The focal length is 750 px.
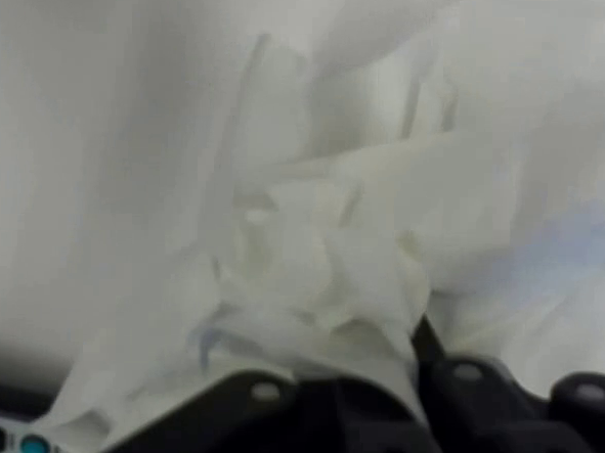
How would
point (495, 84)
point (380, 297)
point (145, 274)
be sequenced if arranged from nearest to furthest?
point (380, 297), point (495, 84), point (145, 274)

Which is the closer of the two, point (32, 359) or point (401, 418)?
point (401, 418)

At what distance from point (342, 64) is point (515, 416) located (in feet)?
0.299

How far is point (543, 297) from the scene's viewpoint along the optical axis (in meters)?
0.159

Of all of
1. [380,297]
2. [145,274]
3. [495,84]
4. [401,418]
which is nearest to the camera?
[401,418]

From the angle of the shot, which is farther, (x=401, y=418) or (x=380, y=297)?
(x=380, y=297)

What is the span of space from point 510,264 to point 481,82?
40 mm

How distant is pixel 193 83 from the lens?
0.577ft

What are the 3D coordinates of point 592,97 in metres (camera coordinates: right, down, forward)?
(0.061, -0.027, 0.166)

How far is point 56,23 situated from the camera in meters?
0.172

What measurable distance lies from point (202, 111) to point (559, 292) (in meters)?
0.089

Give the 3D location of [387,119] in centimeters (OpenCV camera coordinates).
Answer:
(1.7, -2.2, 15.6)

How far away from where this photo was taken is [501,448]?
10.2cm

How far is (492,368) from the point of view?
0.437 feet

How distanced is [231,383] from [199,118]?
3.10 inches

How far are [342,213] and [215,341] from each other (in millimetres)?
35

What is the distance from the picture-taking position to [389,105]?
156 millimetres

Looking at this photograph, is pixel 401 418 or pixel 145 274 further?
pixel 145 274

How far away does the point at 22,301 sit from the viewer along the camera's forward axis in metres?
0.194

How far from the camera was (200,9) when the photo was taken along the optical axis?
0.561 ft

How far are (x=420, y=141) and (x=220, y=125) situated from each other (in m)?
0.052

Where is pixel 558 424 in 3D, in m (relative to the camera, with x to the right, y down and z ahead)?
(0.035, 0.028, 0.107)

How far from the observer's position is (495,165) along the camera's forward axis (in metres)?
0.150
